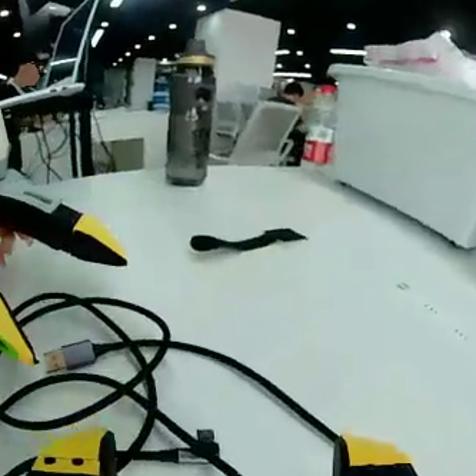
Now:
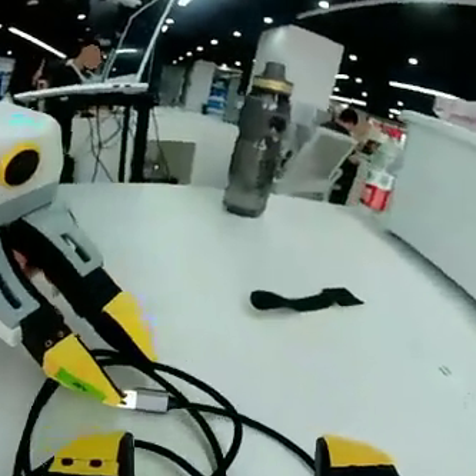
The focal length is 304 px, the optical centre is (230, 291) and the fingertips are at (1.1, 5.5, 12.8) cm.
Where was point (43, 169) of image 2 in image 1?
out of view
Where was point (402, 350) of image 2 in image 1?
[353, 274]
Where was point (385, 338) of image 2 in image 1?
[333, 265]
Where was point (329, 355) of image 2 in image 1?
[274, 283]
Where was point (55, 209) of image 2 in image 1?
[9, 180]
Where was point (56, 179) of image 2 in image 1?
[4, 158]
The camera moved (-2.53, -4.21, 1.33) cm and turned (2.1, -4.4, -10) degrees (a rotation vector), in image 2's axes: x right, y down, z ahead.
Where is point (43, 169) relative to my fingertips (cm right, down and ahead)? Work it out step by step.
Match in image 1: out of view, so can't triangulate
Depth ≈ 14.0 cm
Right of the camera ≈ -10.7 cm
Down from the camera ≈ -7.0 cm
From the fingertips = (right, down, depth) - fingertips = (-10.7, -7.0, 14.0) - (1.1, 5.5, 12.8) = (-11.8, -12.5, 1.2) cm
Between the fingers? no
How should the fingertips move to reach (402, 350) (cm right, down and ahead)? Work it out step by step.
Match in image 1: (353, 274)
Lens distortion: too large to triangulate
Depth ≈ 26.6 cm
Right of the camera ≈ 17.3 cm
Down from the camera ≈ 5.9 cm
From the fingertips = (right, down, depth) - fingertips = (17.3, 5.9, 26.6) - (1.1, 5.5, 12.8) = (16.2, 0.4, 13.8) cm
Between the fingers? no
